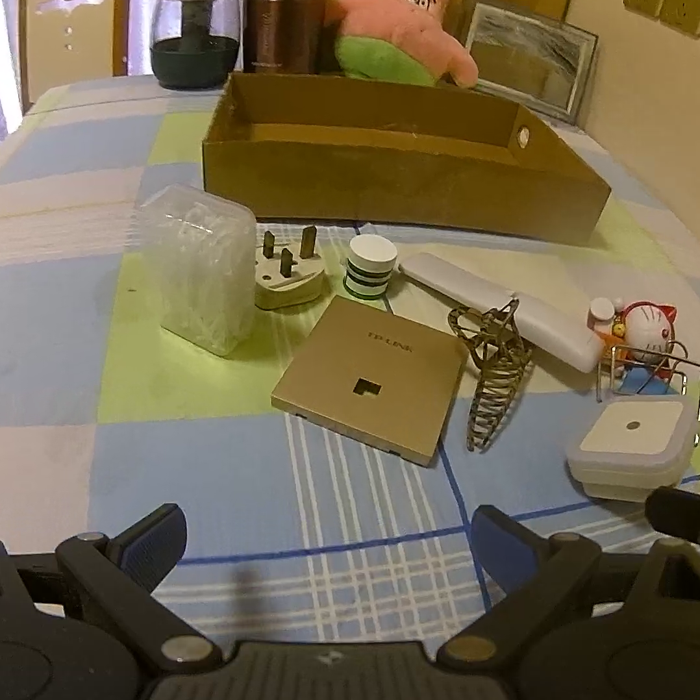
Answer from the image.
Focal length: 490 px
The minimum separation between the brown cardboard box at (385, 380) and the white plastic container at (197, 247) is 1.1 inches.
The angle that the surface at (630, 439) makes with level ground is 48 degrees.
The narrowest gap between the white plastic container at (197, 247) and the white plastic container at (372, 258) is 2.9 inches.
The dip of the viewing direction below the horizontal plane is 47 degrees.
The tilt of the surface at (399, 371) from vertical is 89 degrees.
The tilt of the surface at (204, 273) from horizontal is 89 degrees.
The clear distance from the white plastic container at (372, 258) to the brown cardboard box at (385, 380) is 0.8 inches.
